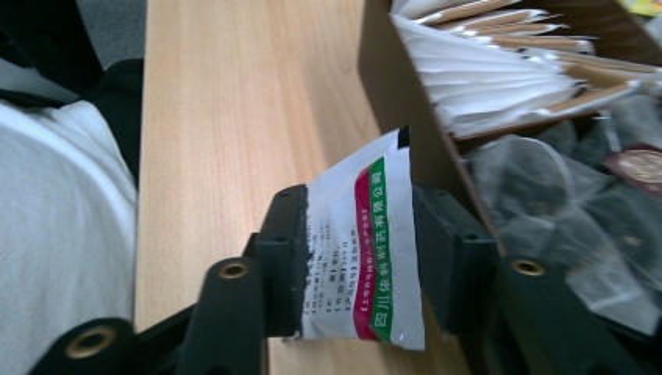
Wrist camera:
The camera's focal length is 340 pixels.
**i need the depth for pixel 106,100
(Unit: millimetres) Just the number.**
265

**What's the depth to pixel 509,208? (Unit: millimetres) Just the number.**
123

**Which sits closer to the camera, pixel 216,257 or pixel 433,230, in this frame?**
pixel 433,230

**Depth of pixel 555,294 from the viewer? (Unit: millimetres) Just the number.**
60

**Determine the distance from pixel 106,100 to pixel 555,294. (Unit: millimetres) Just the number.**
310

